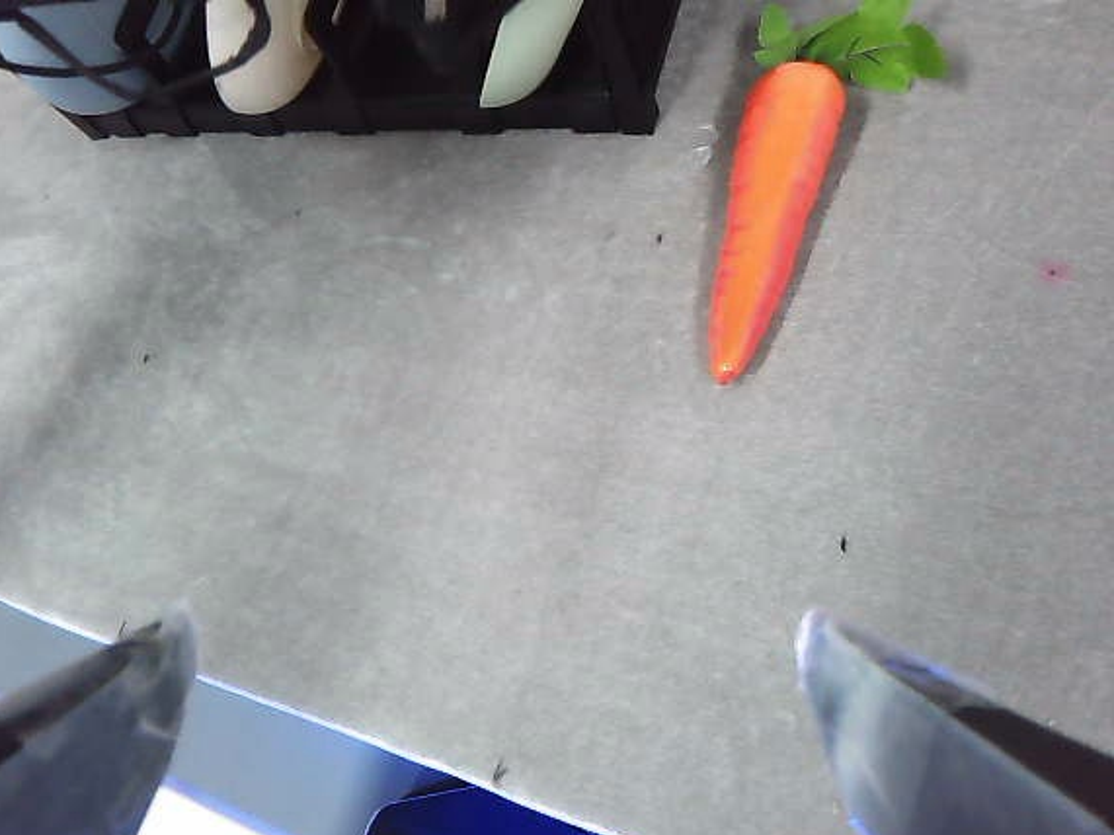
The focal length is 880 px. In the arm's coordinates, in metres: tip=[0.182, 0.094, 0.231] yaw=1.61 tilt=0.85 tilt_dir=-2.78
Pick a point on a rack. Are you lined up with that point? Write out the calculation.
Rack: pixel (371, 69)
Spot straight below the gripper: (706, 772)
Offset right in the image ≈ -0.146 m
Offset up in the image ≈ 0.369 m
Image right, in the arm's axes = (cos(yaw), sin(yaw)) = (cos(1.61), sin(1.61)) = (-0.039, 0.999)
Image up, in the arm's axes = (-sin(yaw), cos(yaw)) = (-0.999, -0.039)
Move = offset right × image right + offset up × image up = -0.146 × (-0.039, 0.999) + 0.369 × (-0.999, -0.039) = (-0.363, -0.160) m
New position = tip + move = (0.182, 0.094) + (-0.363, -0.160) = (-0.181, -0.066) m
Length of the move = √((-0.363)² + (-0.160)²) = 0.397 m
Lined up (within 0.02 m)? 0.397 ≥ 0.02, so no
